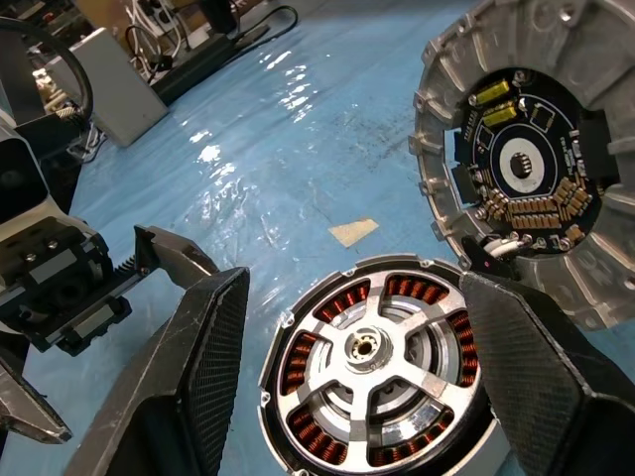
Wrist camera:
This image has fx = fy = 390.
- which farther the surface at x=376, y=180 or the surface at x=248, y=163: surface at x=248, y=163
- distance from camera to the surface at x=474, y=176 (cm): 12.9
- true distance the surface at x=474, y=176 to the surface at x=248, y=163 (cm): 30.4
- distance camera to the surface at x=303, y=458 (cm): 13.0
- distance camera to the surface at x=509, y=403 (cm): 8.0
